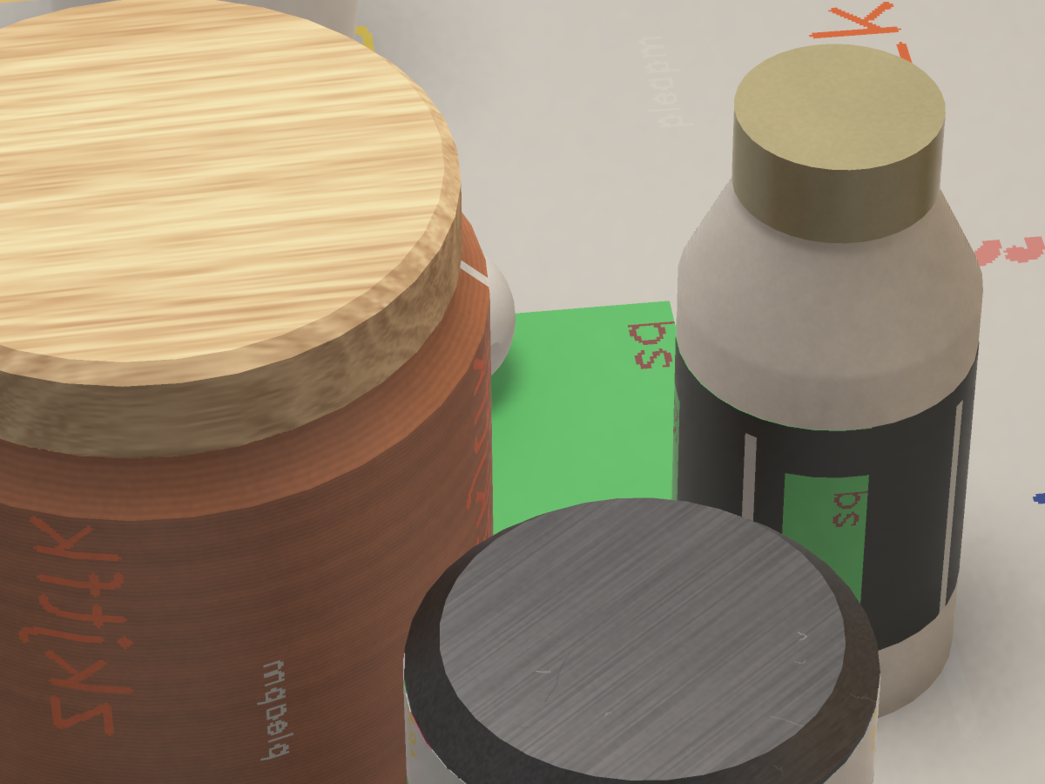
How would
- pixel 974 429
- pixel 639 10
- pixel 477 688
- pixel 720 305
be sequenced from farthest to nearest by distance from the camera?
1. pixel 639 10
2. pixel 974 429
3. pixel 720 305
4. pixel 477 688

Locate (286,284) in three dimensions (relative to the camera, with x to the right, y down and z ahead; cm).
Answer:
(-2.8, -1.3, 48.1)

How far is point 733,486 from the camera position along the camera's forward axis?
0.600 m

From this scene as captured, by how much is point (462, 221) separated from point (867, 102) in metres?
0.082

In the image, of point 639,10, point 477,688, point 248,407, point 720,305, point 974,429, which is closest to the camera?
point 477,688

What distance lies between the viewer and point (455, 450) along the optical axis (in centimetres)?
50.4

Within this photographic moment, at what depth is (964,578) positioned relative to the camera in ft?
2.137

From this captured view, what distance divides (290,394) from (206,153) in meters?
0.039

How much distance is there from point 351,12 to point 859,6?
112 mm

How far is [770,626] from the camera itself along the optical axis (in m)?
0.450

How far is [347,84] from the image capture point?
0.511 m

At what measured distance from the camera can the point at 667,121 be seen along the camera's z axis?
744 mm

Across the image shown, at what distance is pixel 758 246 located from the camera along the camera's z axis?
1.900 ft

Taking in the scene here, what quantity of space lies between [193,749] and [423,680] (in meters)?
0.066

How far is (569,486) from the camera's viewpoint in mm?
669

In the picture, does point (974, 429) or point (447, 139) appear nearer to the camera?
point (447, 139)

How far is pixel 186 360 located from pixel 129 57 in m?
0.060

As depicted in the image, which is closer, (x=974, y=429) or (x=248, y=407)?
(x=248, y=407)

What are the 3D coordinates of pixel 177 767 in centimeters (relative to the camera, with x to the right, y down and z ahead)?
(-4.3, 4.7, 50.7)

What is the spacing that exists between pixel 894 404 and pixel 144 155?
13.5 centimetres

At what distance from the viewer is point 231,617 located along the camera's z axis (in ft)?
1.613

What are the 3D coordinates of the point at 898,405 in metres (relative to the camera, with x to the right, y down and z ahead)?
(0.054, 0.002, 0.586)

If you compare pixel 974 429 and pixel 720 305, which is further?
pixel 974 429
